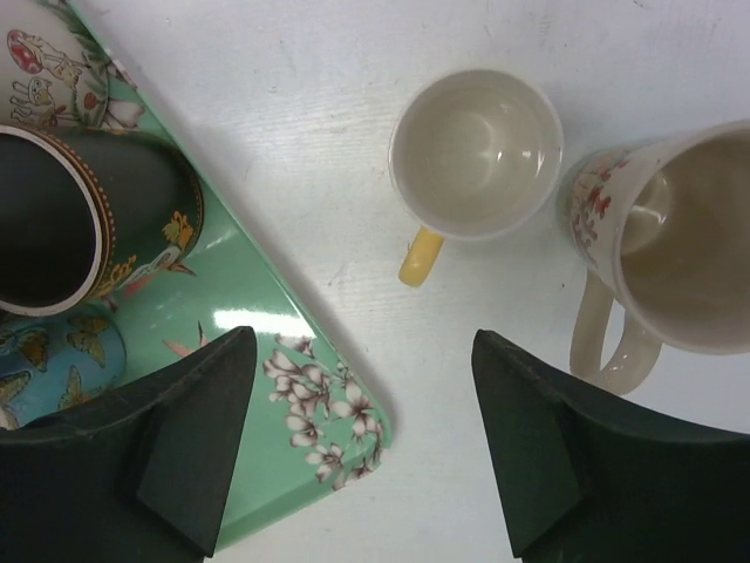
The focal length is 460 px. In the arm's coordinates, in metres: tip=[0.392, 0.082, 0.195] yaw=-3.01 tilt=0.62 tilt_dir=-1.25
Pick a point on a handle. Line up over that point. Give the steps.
Handle: pixel (423, 252)
Spot straight below the gripper: (403, 237)
Offset right in the image ≈ 0.016 m
Offset up in the image ≈ 0.008 m (as if seen from straight overhead; perspective puts the point's pixel below the landing spot)
Image right, in the arm's axes = (cos(yaw), sin(yaw)) = (cos(-3.01), sin(-3.01)) = (-0.991, -0.131)
Image up, in the arm's axes = (-sin(yaw), cos(yaw)) = (0.131, -0.991)
Move = offset right · image right + offset up · image up = 0.016 · (-0.991, -0.131) + 0.008 · (0.131, -0.991) = (-0.015, -0.010) m
Goal = tip + move = (0.392, 0.082) + (-0.015, -0.010) = (0.377, 0.072) m
Distance to move = √((-0.015)² + (-0.010)²) = 0.018 m
Lined up before moving (within 0.02 m)? 0.018 < 0.02, so yes
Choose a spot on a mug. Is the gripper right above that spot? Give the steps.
Mug: pixel (475, 155)
Spot straight below the gripper: (403, 237)
Offset right in the image ≈ 0.047 m
Offset up in the image ≈ 0.057 m
Image right, in the arm's axes = (cos(yaw), sin(yaw)) = (cos(-3.01), sin(-3.01)) = (-0.991, -0.131)
Image up, in the arm's axes = (-sin(yaw), cos(yaw)) = (0.131, -0.991)
Move = offset right · image right + offset up · image up = 0.047 · (-0.991, -0.131) + 0.057 · (0.131, -0.991) = (-0.039, -0.063) m
Goal = tip + move = (0.392, 0.082) + (-0.039, -0.063) = (0.353, 0.019) m
Distance to move = √((-0.039)² + (-0.063)²) = 0.074 m
Lined up (within 0.02 m)? 0.074 ≥ 0.02, so no
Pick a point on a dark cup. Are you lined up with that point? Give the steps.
Dark cup: pixel (102, 205)
Spot straight below the gripper: (403, 237)
Offset right in the image ≈ -0.152 m
Offset up in the image ≈ 0.031 m
Image right, in the arm's axes = (cos(yaw), sin(yaw)) = (cos(-3.01), sin(-3.01)) = (-0.991, -0.131)
Image up, in the arm's axes = (-sin(yaw), cos(yaw)) = (0.131, -0.991)
Move = offset right · image right + offset up · image up = -0.152 · (-0.991, -0.131) + 0.031 · (0.131, -0.991) = (0.155, -0.011) m
Goal = tip + move = (0.392, 0.082) + (0.155, -0.011) = (0.547, 0.071) m
Distance to move = √(0.155² + (-0.011)²) = 0.155 m
Lined up (within 0.02 m)? 0.155 ≥ 0.02, so no
